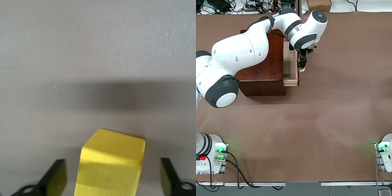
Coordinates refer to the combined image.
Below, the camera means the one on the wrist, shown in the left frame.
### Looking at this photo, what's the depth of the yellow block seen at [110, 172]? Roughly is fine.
0.15 m

